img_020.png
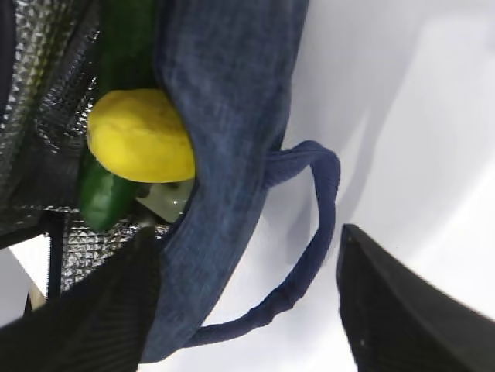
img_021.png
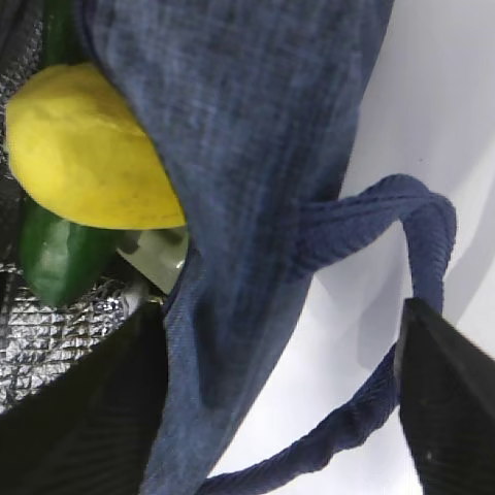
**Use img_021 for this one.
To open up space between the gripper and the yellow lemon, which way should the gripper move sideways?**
Right.

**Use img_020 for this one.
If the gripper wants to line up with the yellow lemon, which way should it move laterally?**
Left.

